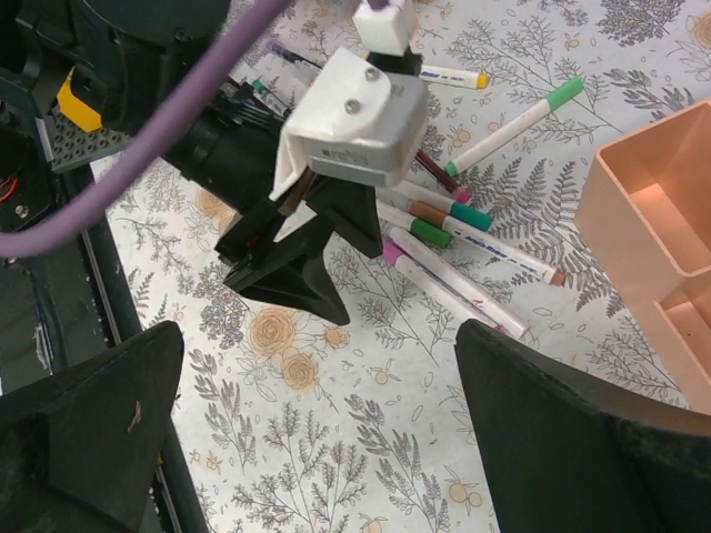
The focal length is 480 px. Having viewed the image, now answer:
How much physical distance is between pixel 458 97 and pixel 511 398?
35.8 centimetres

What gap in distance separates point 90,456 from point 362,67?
0.528 feet

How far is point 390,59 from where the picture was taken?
195mm

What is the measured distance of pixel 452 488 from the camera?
0.315m

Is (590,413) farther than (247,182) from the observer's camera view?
No

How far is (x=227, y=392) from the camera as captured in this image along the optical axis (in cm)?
37.7

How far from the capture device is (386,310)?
1.208 feet

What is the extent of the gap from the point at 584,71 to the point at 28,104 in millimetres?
390

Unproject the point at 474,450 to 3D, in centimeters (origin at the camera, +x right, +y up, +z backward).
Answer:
(7.8, -12.1, -32.0)

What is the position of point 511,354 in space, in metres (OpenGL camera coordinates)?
(0.035, -0.020, -0.111)

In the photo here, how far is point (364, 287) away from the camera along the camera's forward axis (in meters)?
0.379

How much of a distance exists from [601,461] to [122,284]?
1.485ft

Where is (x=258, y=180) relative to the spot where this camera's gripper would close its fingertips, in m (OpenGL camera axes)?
(-0.038, 0.064, -0.095)

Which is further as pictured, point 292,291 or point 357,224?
point 357,224

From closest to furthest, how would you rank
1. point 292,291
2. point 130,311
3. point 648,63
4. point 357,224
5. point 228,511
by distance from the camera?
point 292,291, point 357,224, point 228,511, point 648,63, point 130,311

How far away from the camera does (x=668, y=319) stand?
0.925ft

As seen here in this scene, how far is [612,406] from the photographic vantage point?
8.1 centimetres

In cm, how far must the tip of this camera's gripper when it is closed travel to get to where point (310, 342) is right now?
23.0

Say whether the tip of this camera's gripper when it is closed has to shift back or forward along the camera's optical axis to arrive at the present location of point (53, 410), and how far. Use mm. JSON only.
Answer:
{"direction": "back", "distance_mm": 72}

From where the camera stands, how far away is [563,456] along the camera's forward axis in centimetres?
8.6

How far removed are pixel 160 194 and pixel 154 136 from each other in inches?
14.10

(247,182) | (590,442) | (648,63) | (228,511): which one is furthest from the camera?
(648,63)

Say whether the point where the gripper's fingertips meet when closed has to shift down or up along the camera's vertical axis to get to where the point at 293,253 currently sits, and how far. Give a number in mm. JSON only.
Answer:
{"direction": "up", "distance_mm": 26}

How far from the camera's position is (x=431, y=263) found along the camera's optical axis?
364mm

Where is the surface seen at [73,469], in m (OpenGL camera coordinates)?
(-0.050, -0.036, -0.081)

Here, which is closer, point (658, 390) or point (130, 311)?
point (658, 390)

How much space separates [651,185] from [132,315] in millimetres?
432
